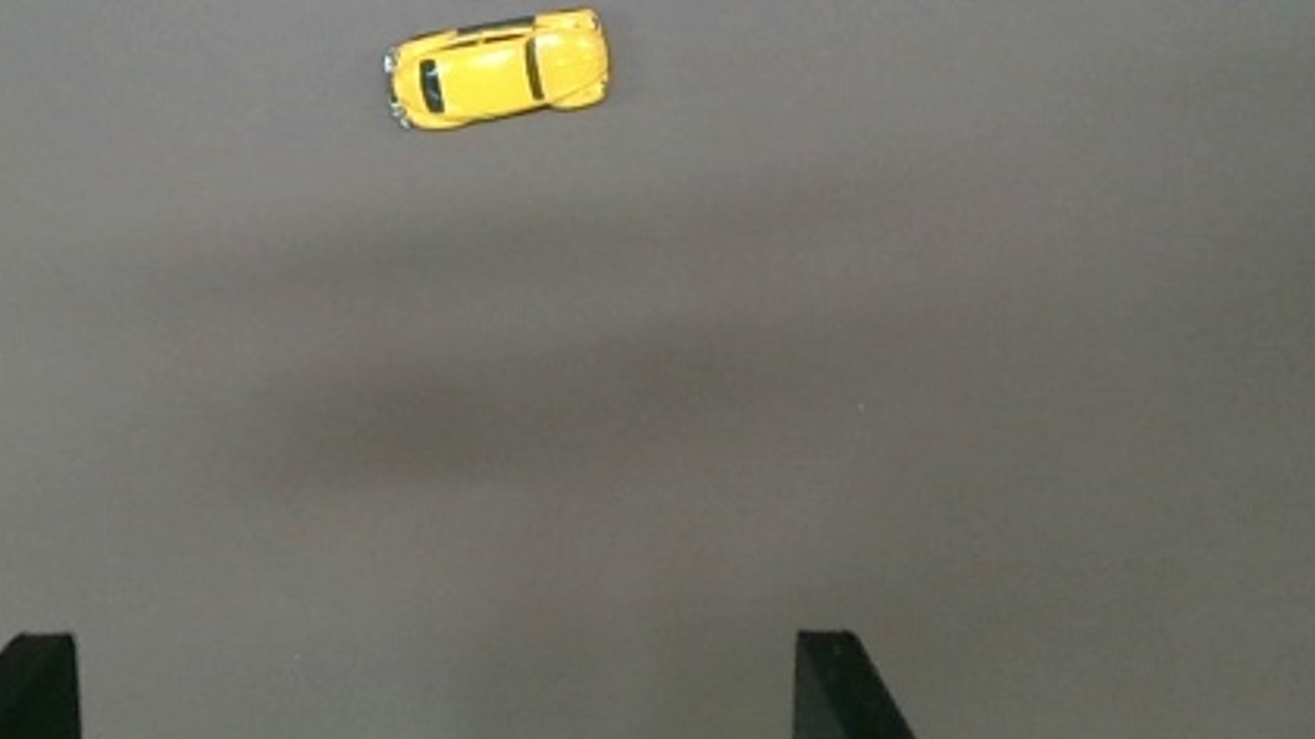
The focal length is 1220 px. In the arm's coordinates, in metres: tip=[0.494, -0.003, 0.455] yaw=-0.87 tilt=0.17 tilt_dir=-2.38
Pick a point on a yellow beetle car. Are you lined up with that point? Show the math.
Yellow beetle car: at (489, 70)
Going straight down, the gripper lands at: (485, 96)
Offset right in the picture ≈ 0.002 m
Offset up in the picture ≈ 0.013 m
Picture right, in the arm's axes = (cos(yaw), sin(yaw)) = (cos(-0.87), sin(-0.87)) = (0.645, -0.764)
Picture up, in the arm's axes = (-sin(yaw), cos(yaw)) = (0.764, 0.645)
Move = offset right * picture right + offset up * picture up = 0.002 * (0.645, -0.764) + 0.013 * (0.764, 0.645) = (0.011, 0.007) m
Target = tip + move = (0.494, -0.003) + (0.011, 0.007) = (0.505, 0.004) m
Length of the move = sqrt(0.011^2 + 0.007^2) = 0.013 m
Lined up (within 0.02 m)? 0.013 < 0.02, so yes
